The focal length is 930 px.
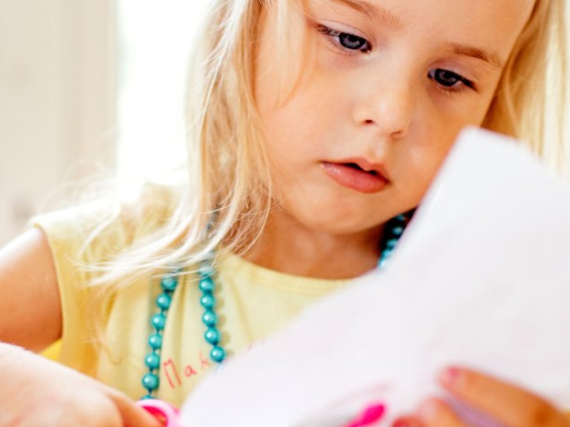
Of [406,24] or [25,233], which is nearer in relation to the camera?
[406,24]

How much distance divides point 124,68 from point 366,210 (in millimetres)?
688

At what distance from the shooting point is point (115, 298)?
63 cm

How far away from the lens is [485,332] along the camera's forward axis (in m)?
0.31

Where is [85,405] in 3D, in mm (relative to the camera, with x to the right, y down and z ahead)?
(-79, 76, 364)

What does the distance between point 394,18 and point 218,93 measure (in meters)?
0.16

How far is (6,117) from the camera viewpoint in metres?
1.15

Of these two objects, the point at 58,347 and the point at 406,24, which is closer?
the point at 406,24

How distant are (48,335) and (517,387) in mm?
365

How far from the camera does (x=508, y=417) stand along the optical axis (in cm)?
32

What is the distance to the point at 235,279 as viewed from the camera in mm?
656

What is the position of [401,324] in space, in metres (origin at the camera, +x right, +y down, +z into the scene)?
(0.04, 0.04, 0.30)

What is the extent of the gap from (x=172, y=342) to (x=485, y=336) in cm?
35

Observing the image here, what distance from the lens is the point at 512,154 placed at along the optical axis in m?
0.28

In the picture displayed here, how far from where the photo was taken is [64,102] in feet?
3.77

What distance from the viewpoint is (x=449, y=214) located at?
0.28m

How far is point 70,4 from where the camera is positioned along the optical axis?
3.76ft

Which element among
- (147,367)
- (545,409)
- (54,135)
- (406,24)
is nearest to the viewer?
(545,409)

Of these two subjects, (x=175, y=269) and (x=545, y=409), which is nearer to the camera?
(x=545, y=409)

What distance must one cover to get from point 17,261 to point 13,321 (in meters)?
0.04

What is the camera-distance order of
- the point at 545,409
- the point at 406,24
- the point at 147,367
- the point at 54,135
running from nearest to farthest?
the point at 545,409 → the point at 406,24 → the point at 147,367 → the point at 54,135

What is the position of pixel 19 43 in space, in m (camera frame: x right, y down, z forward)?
(-0.33, -0.21, 1.14)

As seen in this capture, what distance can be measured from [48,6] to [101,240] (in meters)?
0.59
